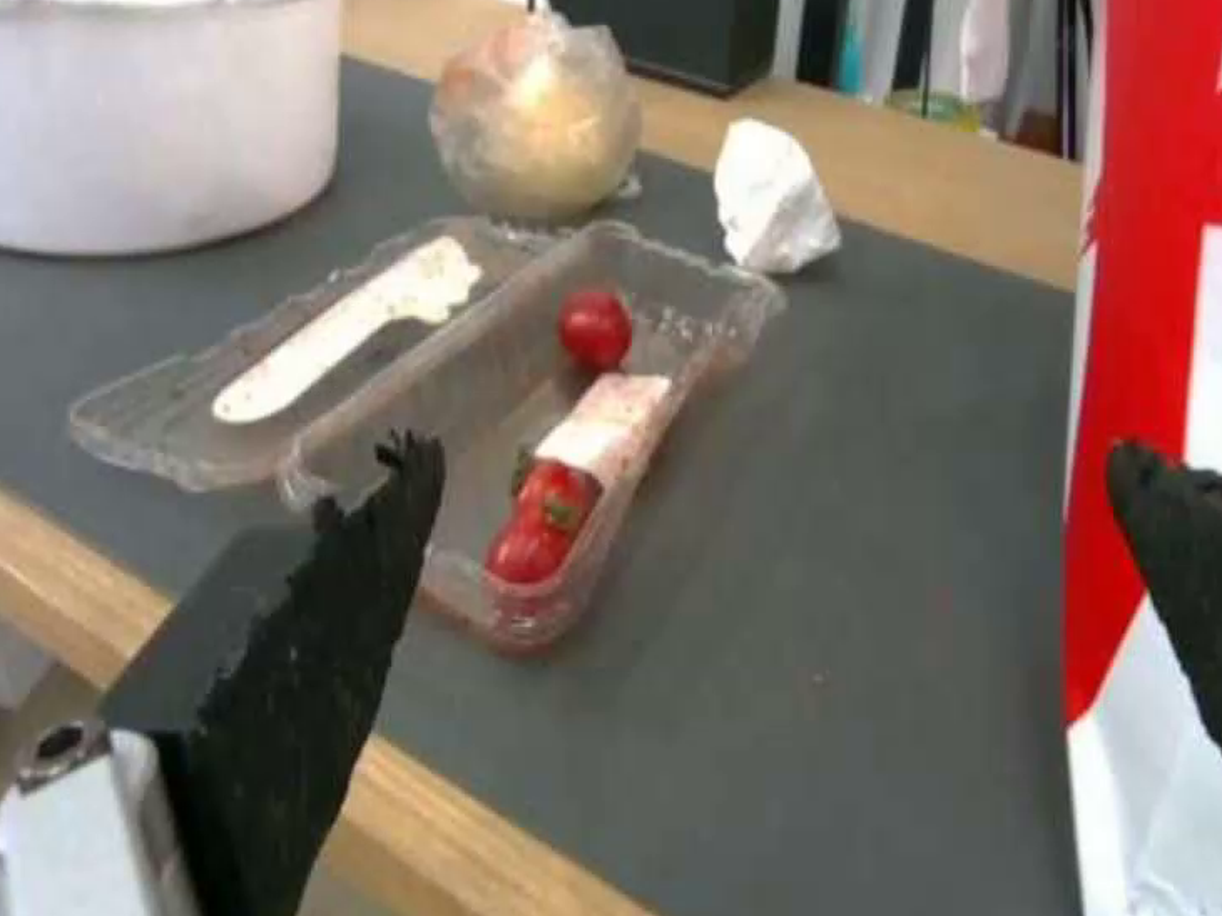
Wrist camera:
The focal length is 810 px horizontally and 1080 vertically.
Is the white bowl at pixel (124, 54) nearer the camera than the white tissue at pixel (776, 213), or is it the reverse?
white bowl
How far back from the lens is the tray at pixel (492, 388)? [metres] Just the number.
0.326
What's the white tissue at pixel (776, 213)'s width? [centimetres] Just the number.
5.4
